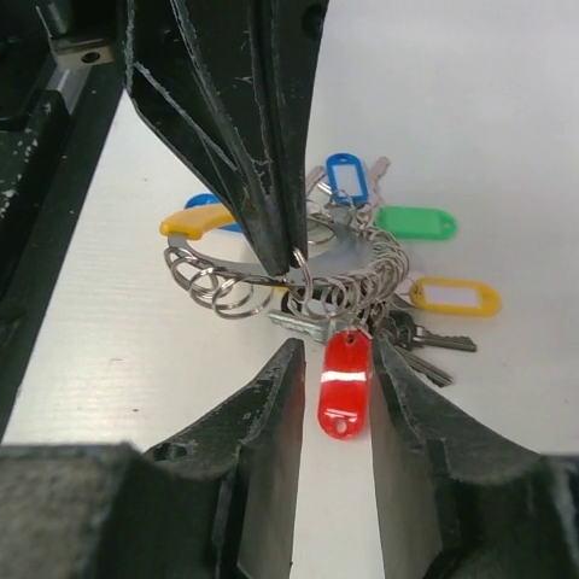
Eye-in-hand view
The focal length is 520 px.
[request] If you stood where the camera is, facing the same way, which way, right or left, would you turn your head to look straight at the yellow tag at (445, 296)?
[reply] Right
[request] If the two vertical halves of the frame changed places, would the yellow tag at (445, 296) be found to the left of the centre line?
[reply] Yes
